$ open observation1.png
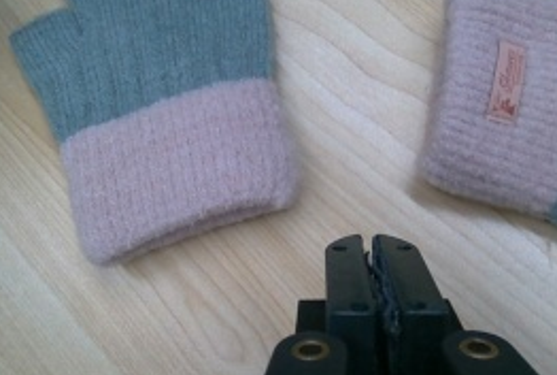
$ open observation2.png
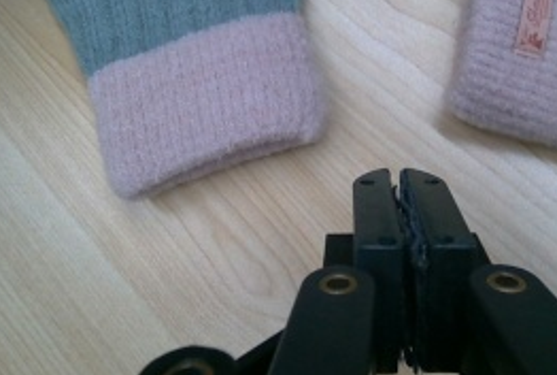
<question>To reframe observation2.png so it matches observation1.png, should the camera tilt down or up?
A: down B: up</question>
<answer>B</answer>
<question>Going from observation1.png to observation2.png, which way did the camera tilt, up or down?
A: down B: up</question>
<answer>A</answer>
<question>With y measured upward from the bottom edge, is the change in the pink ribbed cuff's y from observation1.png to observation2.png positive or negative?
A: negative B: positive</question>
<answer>B</answer>
